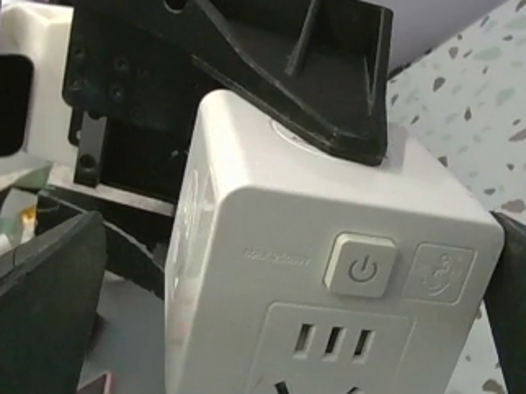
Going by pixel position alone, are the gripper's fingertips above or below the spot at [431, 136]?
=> below
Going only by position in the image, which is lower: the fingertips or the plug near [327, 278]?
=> the plug near [327, 278]
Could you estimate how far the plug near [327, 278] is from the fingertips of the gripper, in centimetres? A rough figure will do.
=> approx. 4 cm
